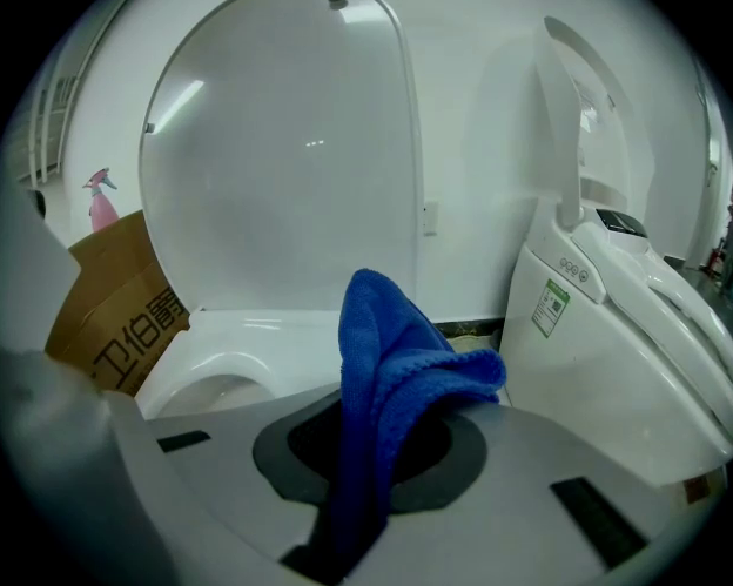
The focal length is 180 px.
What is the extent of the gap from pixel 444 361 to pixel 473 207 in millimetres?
462

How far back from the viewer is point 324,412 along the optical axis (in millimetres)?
70

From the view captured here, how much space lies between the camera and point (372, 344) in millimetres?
89

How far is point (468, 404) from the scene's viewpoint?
65 mm

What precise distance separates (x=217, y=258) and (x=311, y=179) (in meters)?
0.143

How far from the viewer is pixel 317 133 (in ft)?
0.330

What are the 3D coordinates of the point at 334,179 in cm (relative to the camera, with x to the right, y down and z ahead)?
(-2.5, -8.5, 11.8)

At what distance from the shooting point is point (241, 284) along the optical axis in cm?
17.7

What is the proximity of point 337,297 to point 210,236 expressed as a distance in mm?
160

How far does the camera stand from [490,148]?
0.298m

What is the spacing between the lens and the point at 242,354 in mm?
165

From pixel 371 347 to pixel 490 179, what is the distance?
0.502m

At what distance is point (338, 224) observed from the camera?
13.4 cm

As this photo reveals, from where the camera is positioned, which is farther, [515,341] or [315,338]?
[515,341]

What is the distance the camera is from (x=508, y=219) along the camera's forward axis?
1.240 ft

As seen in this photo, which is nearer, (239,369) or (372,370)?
(372,370)

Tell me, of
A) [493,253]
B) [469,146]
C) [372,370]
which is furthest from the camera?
[493,253]

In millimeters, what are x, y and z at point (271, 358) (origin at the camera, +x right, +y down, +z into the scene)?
(-93, 64, 157)

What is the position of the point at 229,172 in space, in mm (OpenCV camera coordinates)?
(-128, -112, 123)

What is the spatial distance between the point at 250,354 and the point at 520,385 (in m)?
0.571

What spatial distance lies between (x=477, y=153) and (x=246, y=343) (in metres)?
0.572

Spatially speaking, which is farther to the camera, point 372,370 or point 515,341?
point 515,341

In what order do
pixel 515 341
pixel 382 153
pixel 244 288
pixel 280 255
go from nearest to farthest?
pixel 382 153
pixel 280 255
pixel 244 288
pixel 515 341
